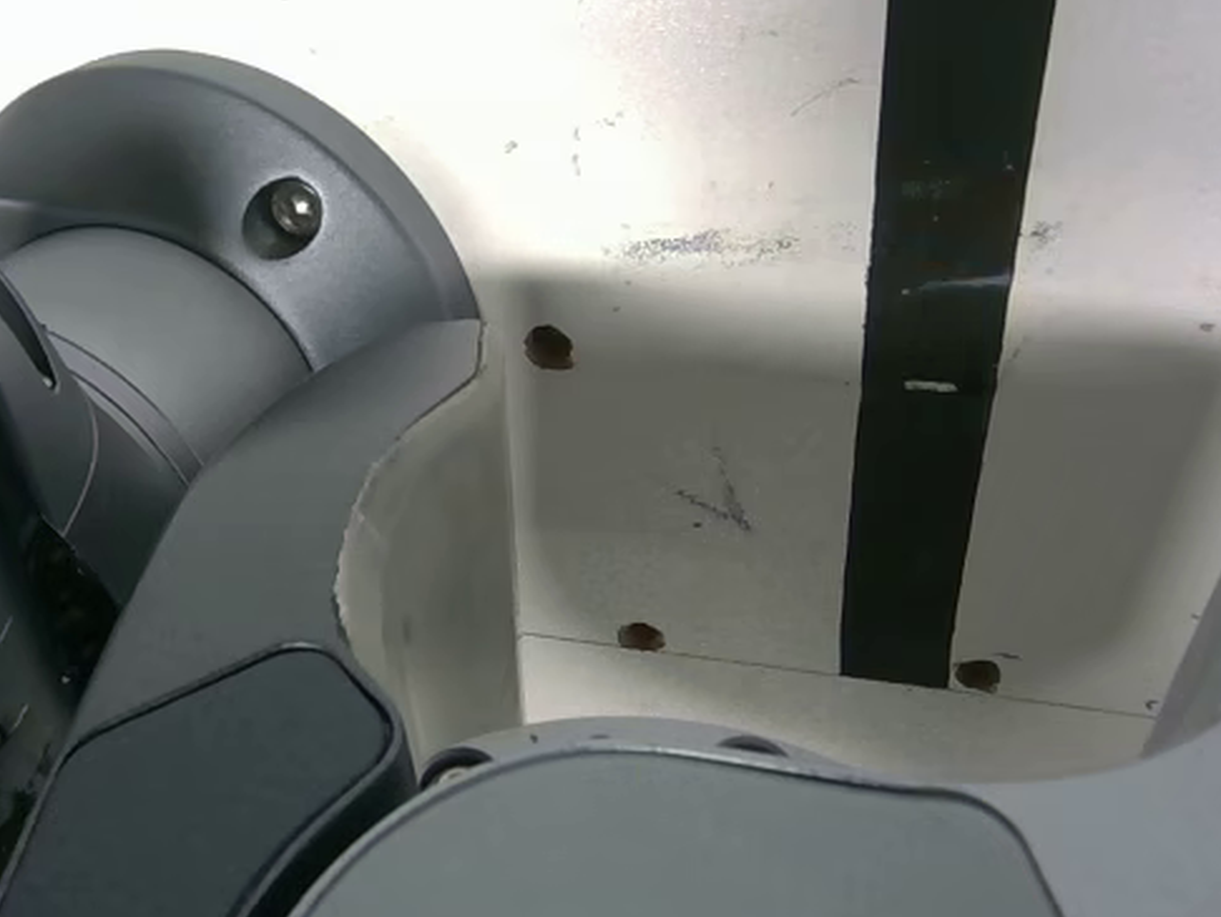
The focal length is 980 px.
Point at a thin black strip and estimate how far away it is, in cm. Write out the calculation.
Location: (953, 247)
Edges: (872, 235), (1016, 255)
Span in pixels = sqrt((1016 - 872)^2 + (255 - 235)^2) = 145 px
Real span ≈ 2.0 cm
Depth = focal length * real span / span in pixels = 980 * 2.0 / 145 = 13.5 cm
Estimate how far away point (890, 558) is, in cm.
17.7
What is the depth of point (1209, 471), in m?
0.150
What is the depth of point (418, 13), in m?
0.147
